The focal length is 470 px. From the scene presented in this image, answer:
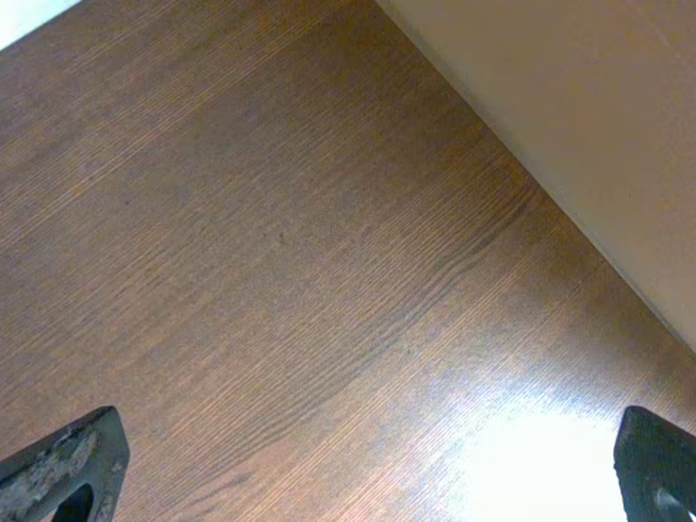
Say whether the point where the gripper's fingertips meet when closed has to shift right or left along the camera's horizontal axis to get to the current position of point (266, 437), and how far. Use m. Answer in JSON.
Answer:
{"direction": "left", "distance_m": 0.073}

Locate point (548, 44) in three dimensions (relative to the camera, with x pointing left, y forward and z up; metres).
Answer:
(-0.150, 0.341, 0.162)

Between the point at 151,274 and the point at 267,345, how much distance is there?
116 mm

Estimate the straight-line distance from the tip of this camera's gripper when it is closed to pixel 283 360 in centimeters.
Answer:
32.2

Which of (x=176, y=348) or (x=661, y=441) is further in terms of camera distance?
(x=176, y=348)

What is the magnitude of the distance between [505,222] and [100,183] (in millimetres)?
366

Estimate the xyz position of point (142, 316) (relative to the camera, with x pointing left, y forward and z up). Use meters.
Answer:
(0.171, 0.405, -0.047)

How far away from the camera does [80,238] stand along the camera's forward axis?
411 millimetres

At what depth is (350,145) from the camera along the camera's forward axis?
441 mm

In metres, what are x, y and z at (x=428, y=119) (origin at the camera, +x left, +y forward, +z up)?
(-0.078, 0.451, 0.137)

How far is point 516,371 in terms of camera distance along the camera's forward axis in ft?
1.38

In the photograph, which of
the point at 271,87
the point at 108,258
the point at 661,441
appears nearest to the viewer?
the point at 661,441

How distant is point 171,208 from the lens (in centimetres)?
42.0

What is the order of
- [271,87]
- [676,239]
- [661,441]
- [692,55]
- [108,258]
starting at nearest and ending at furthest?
[661,441] → [692,55] → [676,239] → [108,258] → [271,87]

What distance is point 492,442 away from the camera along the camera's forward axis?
1.344ft

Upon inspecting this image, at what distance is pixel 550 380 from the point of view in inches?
16.61

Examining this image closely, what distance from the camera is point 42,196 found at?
0.41 meters

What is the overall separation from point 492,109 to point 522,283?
16.8cm

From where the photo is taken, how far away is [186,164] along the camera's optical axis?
427 mm

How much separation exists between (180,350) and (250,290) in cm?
7.5

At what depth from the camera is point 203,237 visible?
1.373ft

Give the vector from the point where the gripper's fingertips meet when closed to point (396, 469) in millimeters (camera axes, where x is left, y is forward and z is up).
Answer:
(-37, 306, -144)

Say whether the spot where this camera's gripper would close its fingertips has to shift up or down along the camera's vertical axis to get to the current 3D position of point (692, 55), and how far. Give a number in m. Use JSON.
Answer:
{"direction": "up", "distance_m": 0.156}

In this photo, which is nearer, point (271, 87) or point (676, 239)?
point (676, 239)

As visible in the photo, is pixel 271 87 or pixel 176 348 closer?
pixel 176 348

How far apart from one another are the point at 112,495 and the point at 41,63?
1.526 ft

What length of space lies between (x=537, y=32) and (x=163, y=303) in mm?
369
